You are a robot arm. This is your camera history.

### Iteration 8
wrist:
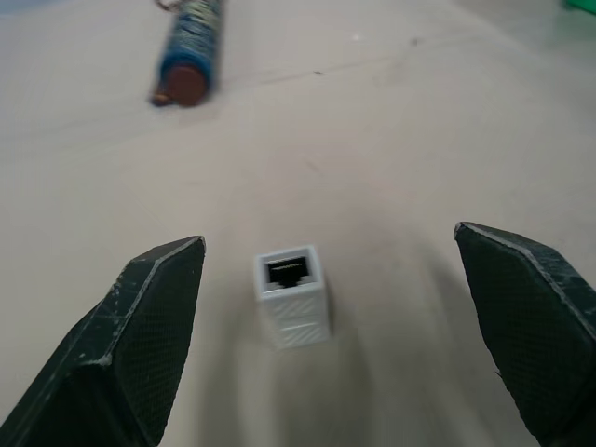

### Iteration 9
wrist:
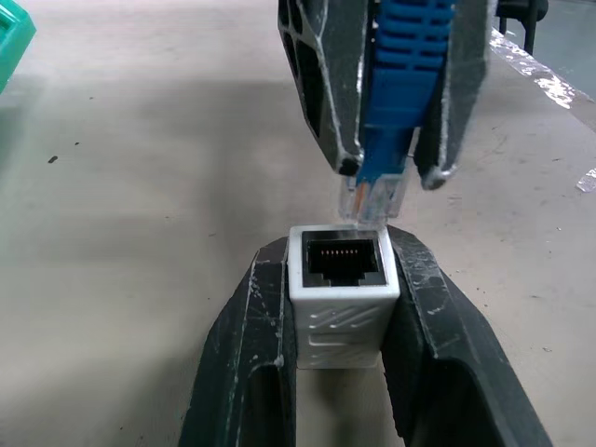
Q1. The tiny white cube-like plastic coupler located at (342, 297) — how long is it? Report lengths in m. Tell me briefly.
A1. Around 0.032 m long.

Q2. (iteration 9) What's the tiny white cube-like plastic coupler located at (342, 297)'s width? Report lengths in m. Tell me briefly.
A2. My estimate is 0.021 m.

